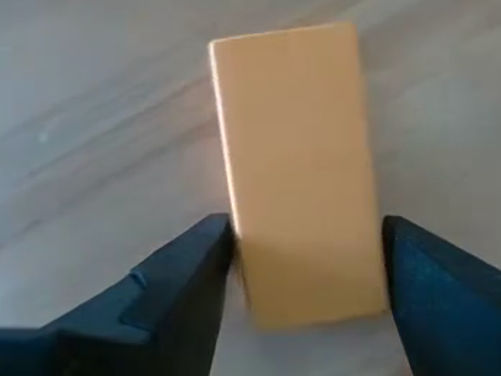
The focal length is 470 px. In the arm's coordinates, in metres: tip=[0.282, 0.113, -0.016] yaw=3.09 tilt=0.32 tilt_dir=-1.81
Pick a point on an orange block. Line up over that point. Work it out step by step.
Orange block: pixel (297, 169)
Spot straight below the gripper: (311, 239)
Offset right in the image ≈ -0.005 m
Offset up in the image ≈ 0.017 m
Image right, in the arm's axes = (cos(yaw), sin(yaw)) = (cos(3.09), sin(3.09)) = (-0.999, 0.052)
Image up, in the arm's axes = (-sin(yaw), cos(yaw)) = (-0.052, -0.999)
Move = offset right · image right + offset up · image up = -0.005 · (-0.999, 0.052) + 0.017 · (-0.052, -0.999) = (0.004, -0.017) m
New position = tip + move = (0.282, 0.113) + (0.004, -0.017) = (0.286, 0.096) m
Distance to move = √(0.004² + (-0.017)²) = 0.017 m
Lined up to begin with (within 0.02 m)? 0.017 < 0.02, so yes
